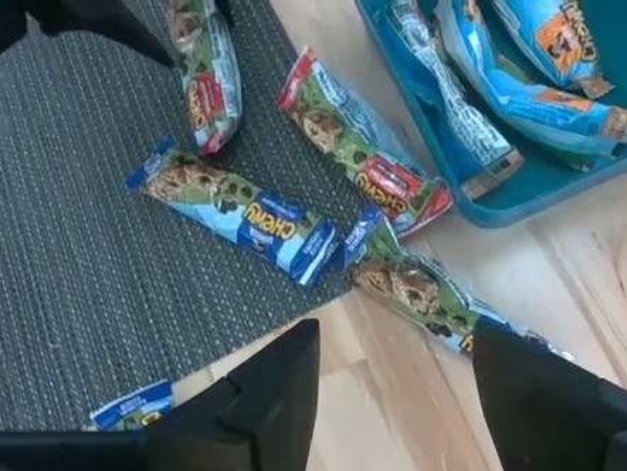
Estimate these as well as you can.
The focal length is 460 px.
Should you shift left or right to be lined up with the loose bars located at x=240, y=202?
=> left
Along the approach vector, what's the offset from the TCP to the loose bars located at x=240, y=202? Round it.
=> 17 cm
